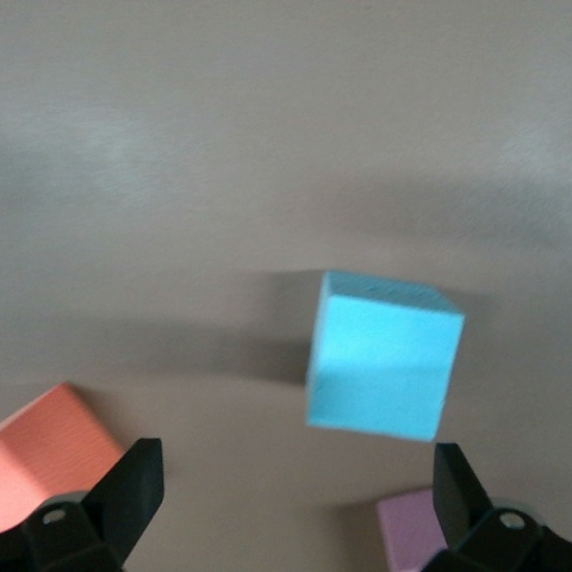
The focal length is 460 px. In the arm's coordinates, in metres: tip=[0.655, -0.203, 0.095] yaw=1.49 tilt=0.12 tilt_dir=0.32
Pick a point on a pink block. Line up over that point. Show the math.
Pink block: at (53, 449)
Spot straight below the gripper: (301, 364)
Error right in the image ≈ -0.124 m
Error up in the image ≈ -0.026 m
Image right, in the arm's axes = (cos(yaw), sin(yaw)) = (cos(1.49), sin(1.49)) = (0.081, 0.997)
Image up, in the arm's axes = (-sin(yaw), cos(yaw)) = (-0.997, 0.081)
Move = error right * image right + error up * image up = -0.124 * (0.081, 0.997) + (-0.026) * (-0.997, 0.081) = (0.016, -0.126) m
New position = tip + move = (0.655, -0.203) + (0.016, -0.126) = (0.671, -0.329) m
Distance to move = sqrt(0.016^2 + (-0.126)^2) = 0.127 m
Lined up before moving (within 0.02 m)? 0.127 >= 0.02, so no
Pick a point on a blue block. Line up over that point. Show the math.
Blue block: at (386, 334)
Spot straight below the gripper: (301, 364)
Error right in the image ≈ 0.037 m
Error up in the image ≈ 0.036 m
Image right, in the arm's axes = (cos(yaw), sin(yaw)) = (cos(1.49), sin(1.49)) = (0.081, 0.997)
Image up, in the arm's axes = (-sin(yaw), cos(yaw)) = (-0.997, 0.081)
Move = error right * image right + error up * image up = 0.037 * (0.081, 0.997) + 0.036 * (-0.997, 0.081) = (-0.033, 0.040) m
New position = tip + move = (0.655, -0.203) + (-0.033, 0.040) = (0.622, -0.163) m
Distance to move = sqrt((-0.033)^2 + 0.040^2) = 0.052 m
Lined up before moving (within 0.02 m)? 0.052 >= 0.02, so no
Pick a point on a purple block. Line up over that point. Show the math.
Purple block: at (412, 536)
Spot straight below the gripper: (301, 364)
Error right in the image ≈ 0.058 m
Error up in the image ≈ -0.090 m
Image right, in the arm's axes = (cos(yaw), sin(yaw)) = (cos(1.49), sin(1.49)) = (0.081, 0.997)
Image up, in the arm's axes = (-sin(yaw), cos(yaw)) = (-0.997, 0.081)
Move = error right * image right + error up * image up = 0.058 * (0.081, 0.997) + (-0.090) * (-0.997, 0.081) = (0.094, 0.051) m
New position = tip + move = (0.655, -0.203) + (0.094, 0.051) = (0.749, -0.152) m
Distance to move = sqrt(0.094^2 + 0.051^2) = 0.107 m
Lined up before moving (within 0.02 m)? 0.107 >= 0.02, so no
